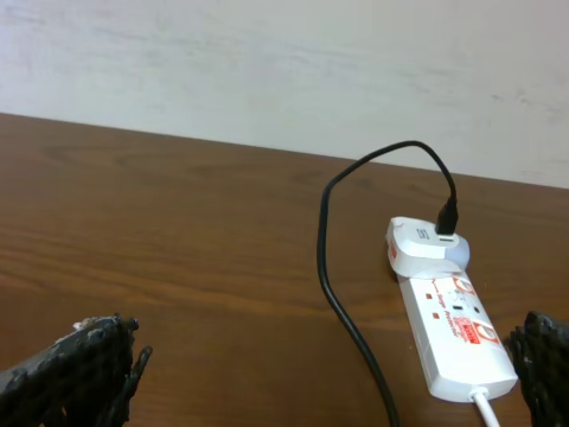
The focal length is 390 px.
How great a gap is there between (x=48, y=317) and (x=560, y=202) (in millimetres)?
656

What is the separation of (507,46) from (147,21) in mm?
502

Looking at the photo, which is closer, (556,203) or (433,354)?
(433,354)

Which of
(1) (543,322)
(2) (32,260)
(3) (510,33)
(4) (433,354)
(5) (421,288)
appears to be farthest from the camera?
(3) (510,33)

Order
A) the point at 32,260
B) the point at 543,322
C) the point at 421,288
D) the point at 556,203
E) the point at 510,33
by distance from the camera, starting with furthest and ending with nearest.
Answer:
the point at 556,203
the point at 510,33
the point at 32,260
the point at 421,288
the point at 543,322

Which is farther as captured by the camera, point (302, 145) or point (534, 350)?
point (302, 145)

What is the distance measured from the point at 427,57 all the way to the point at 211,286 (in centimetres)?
43.4

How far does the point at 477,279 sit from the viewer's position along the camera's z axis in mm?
380

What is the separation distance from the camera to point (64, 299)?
318mm

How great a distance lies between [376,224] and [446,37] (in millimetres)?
291

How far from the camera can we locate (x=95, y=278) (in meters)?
0.341

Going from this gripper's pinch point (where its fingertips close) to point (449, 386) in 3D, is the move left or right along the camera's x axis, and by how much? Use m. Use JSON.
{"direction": "right", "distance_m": 0.105}

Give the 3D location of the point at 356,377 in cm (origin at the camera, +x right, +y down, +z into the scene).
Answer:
(5.2, 11.7, 27.1)

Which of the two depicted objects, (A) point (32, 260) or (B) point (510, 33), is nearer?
(A) point (32, 260)

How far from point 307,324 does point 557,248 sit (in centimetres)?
34.5

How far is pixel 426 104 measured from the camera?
565 mm

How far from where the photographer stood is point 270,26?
529 mm

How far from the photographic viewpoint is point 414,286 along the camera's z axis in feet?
1.068

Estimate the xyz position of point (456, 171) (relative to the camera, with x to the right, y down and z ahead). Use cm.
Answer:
(28.6, -7.0, 61.5)

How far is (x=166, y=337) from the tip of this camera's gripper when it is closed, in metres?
0.227

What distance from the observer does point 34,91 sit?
23.71 inches

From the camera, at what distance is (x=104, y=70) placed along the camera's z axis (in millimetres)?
577

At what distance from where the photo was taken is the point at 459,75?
0.538m

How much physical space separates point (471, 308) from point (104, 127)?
1.907 ft

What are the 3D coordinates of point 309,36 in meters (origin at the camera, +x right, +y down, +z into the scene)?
(0.036, -0.246, 0.531)

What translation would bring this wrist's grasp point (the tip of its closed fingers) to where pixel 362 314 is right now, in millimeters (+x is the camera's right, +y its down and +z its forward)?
(59, 52, 230)

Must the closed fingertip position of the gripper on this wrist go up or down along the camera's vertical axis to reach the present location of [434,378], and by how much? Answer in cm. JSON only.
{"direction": "down", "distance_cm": 8.1}
